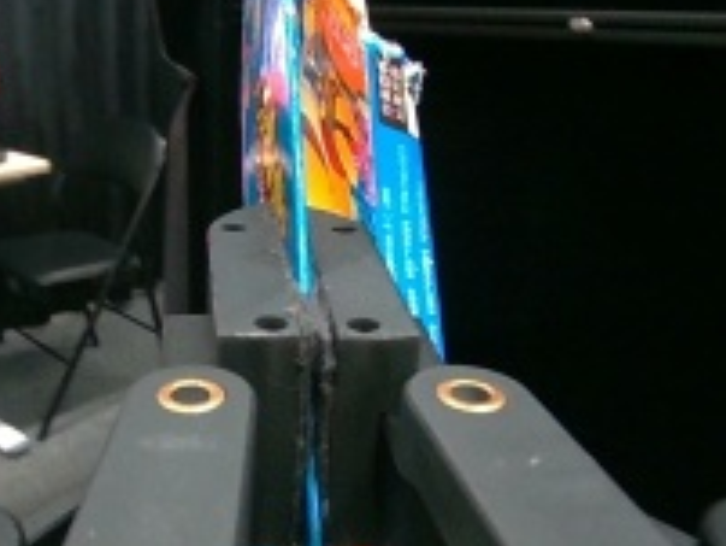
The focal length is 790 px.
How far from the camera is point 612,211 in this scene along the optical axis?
44.87 inches

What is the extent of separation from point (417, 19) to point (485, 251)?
37.9 cm

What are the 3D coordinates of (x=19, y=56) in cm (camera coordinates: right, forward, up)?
(-100.4, 218.1, 63.9)

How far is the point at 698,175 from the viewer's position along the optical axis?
1.057 meters

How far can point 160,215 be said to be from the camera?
222.0 centimetres

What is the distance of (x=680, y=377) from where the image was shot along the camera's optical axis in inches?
43.78

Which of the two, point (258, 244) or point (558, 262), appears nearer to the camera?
point (258, 244)

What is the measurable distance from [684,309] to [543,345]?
218mm

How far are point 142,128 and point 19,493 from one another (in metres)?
1.018

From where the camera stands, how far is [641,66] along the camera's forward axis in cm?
107.9

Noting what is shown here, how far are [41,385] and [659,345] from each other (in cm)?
175.0

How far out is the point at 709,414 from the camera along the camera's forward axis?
3.574 ft

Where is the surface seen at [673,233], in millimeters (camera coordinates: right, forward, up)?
(390, 1091, 50)

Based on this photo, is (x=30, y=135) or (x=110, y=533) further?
(x=30, y=135)

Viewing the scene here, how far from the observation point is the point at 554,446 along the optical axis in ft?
0.239

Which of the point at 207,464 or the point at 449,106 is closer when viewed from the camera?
the point at 207,464

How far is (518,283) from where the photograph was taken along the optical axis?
1.259 metres
